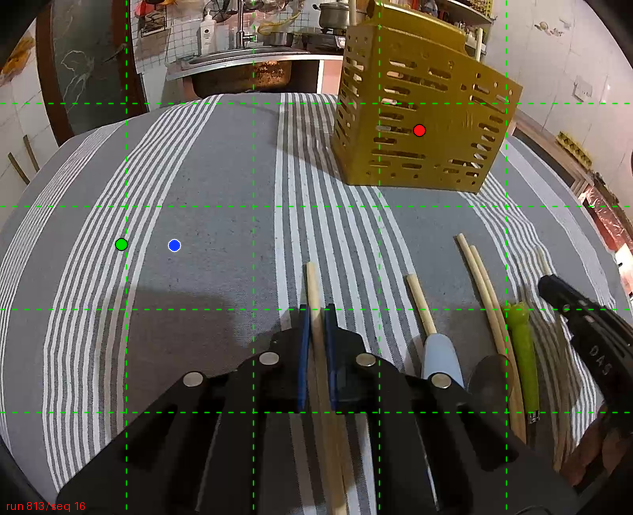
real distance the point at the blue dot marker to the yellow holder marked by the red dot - 19.5 cm
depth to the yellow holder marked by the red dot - 15.8 cm
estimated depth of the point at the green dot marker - 13.7 cm
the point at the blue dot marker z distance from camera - 14.2 cm
